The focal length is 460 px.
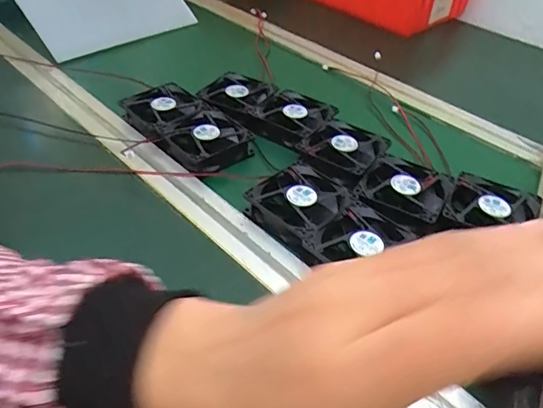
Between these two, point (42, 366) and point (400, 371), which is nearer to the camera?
point (400, 371)

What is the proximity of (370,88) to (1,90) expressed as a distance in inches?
20.21

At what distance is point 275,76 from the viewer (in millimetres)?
669

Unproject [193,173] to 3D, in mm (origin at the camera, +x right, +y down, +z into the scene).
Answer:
(-81, -32, 481)

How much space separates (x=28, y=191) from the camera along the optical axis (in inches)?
18.95

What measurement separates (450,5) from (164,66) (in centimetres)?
54.1

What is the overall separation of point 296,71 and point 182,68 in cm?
39.7

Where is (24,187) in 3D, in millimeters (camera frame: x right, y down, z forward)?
(-259, -17, 484)

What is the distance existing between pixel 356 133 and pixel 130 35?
416mm

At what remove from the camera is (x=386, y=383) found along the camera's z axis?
122 millimetres

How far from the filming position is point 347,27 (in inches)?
29.62

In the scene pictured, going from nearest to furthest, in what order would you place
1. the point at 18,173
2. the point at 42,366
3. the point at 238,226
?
the point at 42,366 → the point at 238,226 → the point at 18,173

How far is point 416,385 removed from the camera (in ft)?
0.395

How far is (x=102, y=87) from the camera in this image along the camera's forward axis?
0.701 metres

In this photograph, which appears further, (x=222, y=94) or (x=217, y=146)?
(x=222, y=94)

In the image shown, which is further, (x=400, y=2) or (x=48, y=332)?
(x=400, y=2)

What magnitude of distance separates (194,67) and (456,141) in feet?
2.032

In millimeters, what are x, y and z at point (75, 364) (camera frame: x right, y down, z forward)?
(-85, 70, 202)

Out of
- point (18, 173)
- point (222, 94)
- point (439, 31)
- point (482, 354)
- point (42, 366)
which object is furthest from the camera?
point (439, 31)

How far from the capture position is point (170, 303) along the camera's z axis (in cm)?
20.5

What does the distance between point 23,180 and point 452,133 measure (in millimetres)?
503

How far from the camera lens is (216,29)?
91.5 centimetres

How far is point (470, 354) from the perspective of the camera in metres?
0.113
